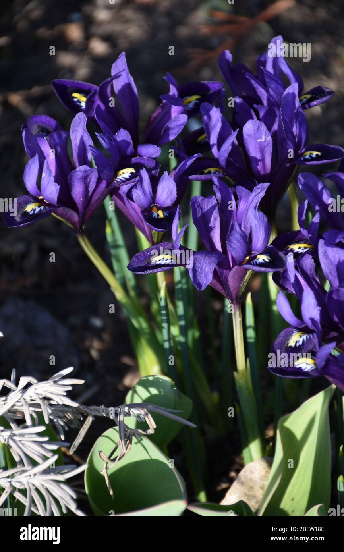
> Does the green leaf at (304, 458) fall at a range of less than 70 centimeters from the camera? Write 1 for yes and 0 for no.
1
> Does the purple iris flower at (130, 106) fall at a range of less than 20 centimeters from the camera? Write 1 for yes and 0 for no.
0
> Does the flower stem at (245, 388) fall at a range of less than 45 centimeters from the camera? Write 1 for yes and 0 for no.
1
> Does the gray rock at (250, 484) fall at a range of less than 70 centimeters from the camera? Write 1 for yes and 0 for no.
1
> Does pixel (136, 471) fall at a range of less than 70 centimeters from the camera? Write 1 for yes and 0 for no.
1
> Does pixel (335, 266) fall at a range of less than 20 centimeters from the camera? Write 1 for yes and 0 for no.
0
